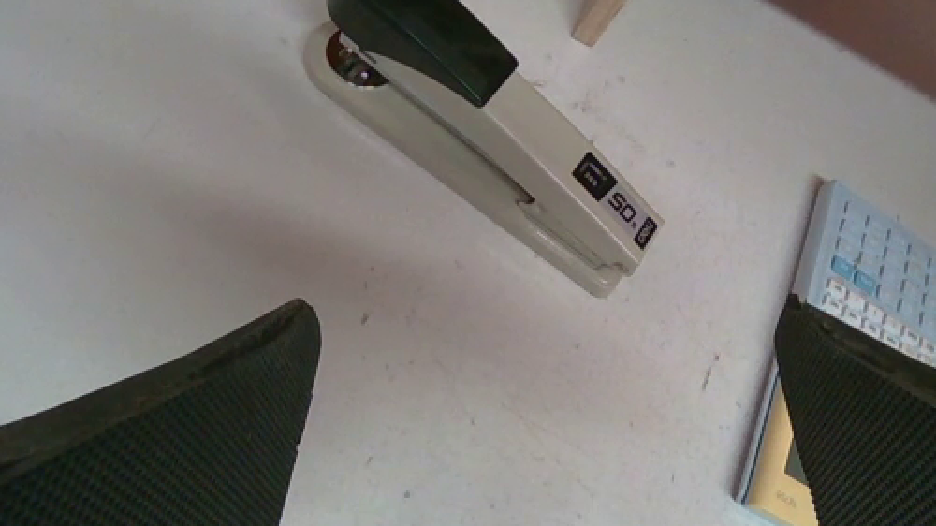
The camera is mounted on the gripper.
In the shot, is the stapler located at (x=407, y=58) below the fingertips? No.
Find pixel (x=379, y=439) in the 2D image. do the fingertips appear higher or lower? Higher.
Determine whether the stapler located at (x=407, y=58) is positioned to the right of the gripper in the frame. No.
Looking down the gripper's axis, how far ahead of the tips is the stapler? 11.9 cm.
